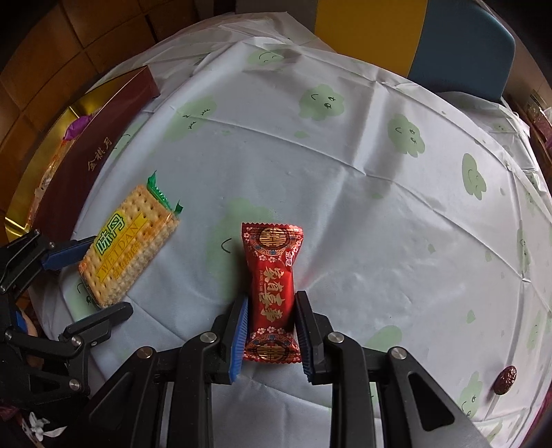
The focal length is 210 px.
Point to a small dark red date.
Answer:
(506, 379)

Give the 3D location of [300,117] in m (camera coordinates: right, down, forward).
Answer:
(0.027, -0.113, 0.169)

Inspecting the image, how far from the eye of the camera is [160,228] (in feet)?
0.396

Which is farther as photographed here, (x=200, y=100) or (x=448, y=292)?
(x=200, y=100)

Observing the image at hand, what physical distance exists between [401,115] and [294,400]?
0.275 meters

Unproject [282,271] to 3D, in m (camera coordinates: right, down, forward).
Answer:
(0.006, 0.016, 0.114)

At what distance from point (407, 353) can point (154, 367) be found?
0.319ft

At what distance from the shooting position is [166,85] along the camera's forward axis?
8.34 inches

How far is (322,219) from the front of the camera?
0.138 meters

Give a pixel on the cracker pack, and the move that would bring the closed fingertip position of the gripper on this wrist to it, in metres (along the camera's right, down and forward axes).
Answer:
[127,248], offset (-0.096, -0.031, -0.012)

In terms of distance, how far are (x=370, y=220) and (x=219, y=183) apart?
112mm

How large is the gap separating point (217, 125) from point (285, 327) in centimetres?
17.6

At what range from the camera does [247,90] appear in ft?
0.612

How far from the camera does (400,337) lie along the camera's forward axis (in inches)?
4.31

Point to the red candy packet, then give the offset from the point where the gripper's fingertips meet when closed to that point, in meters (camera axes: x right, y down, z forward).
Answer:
[272, 275], offset (0.000, -0.018, -0.016)

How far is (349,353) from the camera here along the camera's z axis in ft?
0.222

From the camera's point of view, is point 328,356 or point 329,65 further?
point 329,65

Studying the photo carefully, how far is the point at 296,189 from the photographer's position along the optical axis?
14.6cm

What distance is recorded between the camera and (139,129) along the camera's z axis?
187mm

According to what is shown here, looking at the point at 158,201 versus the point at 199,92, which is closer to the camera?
the point at 158,201
